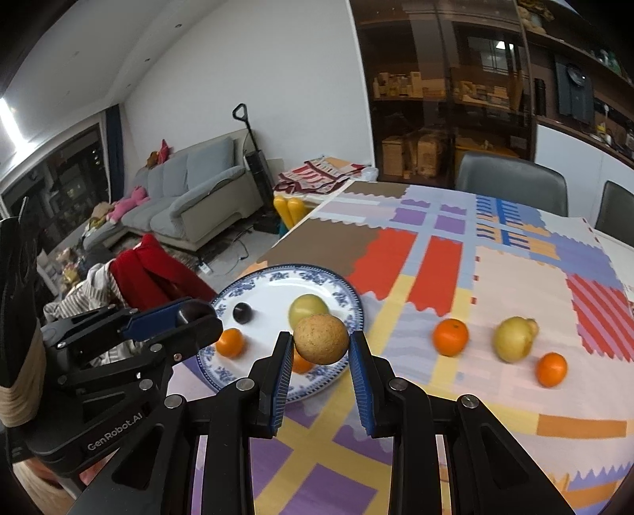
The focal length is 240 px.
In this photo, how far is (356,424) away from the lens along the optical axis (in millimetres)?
195

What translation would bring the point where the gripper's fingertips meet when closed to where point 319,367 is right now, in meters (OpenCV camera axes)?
(-0.002, 0.061, 0.110)

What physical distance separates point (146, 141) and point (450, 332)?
169.79 inches

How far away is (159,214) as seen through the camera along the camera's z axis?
1.899 meters

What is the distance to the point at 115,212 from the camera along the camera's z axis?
100.39 inches

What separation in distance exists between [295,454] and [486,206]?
0.599m

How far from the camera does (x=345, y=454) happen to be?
0.173 meters

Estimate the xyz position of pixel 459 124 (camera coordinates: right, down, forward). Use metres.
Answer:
(0.717, -0.771, 0.942)

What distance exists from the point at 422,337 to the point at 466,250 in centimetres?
19.9

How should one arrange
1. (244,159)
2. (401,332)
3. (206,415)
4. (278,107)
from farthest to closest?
(244,159), (278,107), (401,332), (206,415)

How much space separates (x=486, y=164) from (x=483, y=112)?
2.244 feet

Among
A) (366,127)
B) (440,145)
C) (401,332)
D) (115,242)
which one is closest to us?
(401,332)

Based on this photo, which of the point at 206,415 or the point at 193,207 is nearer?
the point at 206,415

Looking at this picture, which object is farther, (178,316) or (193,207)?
(193,207)

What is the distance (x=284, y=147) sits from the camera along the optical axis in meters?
1.771

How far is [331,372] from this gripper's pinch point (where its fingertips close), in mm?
119

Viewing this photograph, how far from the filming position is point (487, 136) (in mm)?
903

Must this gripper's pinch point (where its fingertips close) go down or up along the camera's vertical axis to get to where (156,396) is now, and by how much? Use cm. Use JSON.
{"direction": "down", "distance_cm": 1.7}

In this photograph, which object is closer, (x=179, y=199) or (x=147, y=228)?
(x=179, y=199)

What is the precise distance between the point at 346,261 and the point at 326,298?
91mm

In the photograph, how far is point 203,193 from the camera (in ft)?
5.231

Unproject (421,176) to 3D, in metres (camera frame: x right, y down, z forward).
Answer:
(0.560, -0.538, 1.212)

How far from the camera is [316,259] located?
1.329 ft

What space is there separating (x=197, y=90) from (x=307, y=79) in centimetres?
134.2

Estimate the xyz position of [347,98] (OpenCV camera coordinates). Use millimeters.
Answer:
(174, -1133, 1286)

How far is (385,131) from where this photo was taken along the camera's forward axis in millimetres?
1146

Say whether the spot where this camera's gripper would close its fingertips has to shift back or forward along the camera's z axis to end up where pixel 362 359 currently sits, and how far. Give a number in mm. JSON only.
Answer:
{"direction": "back", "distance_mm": 39}
